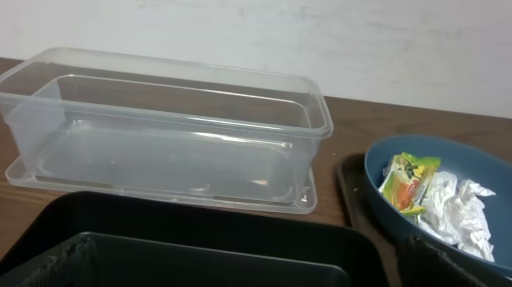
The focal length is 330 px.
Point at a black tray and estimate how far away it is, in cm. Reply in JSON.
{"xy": [190, 260], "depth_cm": 27.7}
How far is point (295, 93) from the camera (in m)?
0.399
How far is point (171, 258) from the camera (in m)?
0.277
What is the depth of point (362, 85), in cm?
60.2
